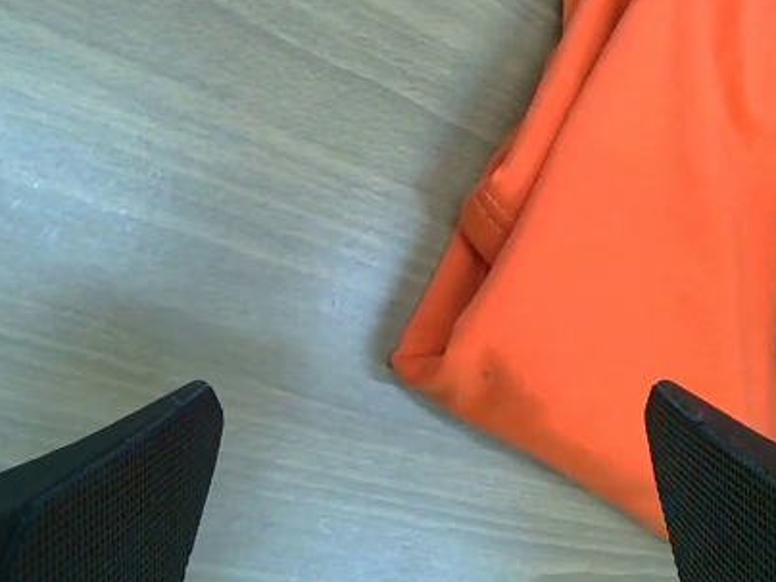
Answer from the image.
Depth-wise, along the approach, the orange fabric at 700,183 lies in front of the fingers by 12.8cm.
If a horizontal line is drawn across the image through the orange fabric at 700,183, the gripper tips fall below it.
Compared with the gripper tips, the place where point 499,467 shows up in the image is lower.
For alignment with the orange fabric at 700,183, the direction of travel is right.
